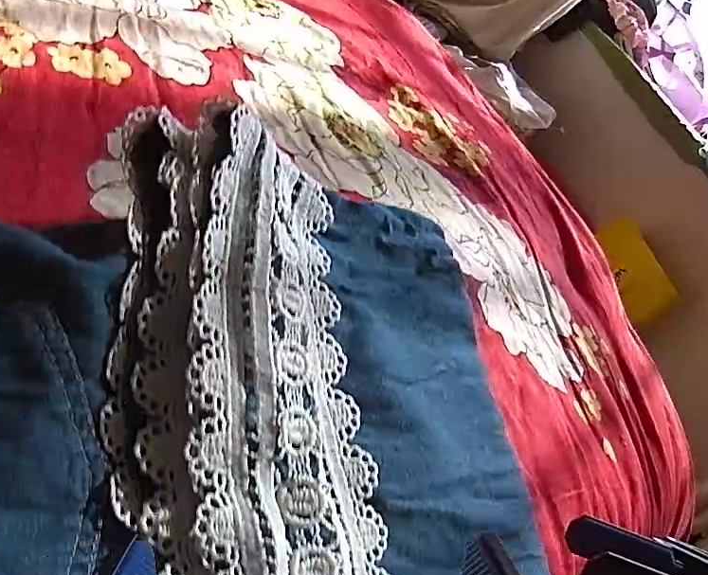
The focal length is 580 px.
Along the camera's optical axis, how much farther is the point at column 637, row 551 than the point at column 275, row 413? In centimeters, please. Approximately 7.5 centimeters
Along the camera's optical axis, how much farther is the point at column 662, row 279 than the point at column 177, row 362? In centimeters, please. Approximately 126.1 centimeters
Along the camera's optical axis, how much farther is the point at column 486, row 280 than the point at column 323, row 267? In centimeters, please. Approximately 14.7 centimeters
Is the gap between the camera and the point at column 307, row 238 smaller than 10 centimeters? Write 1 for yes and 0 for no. 0
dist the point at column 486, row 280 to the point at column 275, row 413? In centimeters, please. Approximately 22.7 centimeters
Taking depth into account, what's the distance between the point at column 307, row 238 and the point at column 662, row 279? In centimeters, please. Approximately 146.3 centimeters
